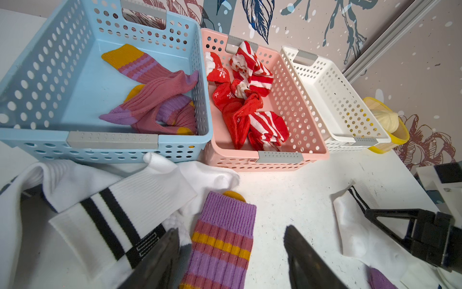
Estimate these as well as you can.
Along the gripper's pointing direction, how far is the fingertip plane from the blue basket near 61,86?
Around 18 centimeters to go.
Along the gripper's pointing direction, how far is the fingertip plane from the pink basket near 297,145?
Around 24 centimeters to go.
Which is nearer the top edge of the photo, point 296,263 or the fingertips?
The fingertips are closer to the top edge than point 296,263.
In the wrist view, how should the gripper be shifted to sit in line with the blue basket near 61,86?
The offset is 25 centimeters left and 5 centimeters up.
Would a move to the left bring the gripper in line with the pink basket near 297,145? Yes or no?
no
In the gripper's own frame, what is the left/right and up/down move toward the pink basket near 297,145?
The alignment correction needed for the pink basket near 297,145 in the gripper's frame is 14 centimeters right and 7 centimeters down.
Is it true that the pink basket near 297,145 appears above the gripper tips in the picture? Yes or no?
Yes.
